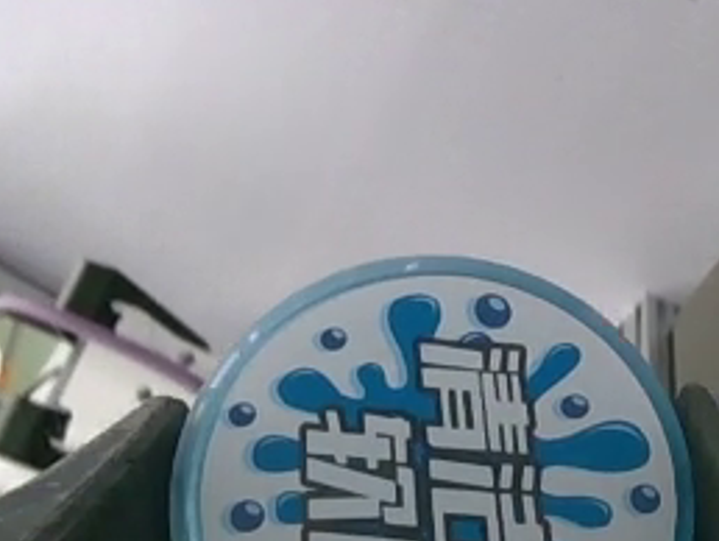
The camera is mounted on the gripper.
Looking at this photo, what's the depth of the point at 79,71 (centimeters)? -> 92.8cm
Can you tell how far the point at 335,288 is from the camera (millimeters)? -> 139mm
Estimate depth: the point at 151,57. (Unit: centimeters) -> 90.5cm
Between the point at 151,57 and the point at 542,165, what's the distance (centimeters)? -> 33.0cm
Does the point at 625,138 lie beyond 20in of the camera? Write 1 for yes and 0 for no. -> 1
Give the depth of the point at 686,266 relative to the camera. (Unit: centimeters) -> 91.4cm
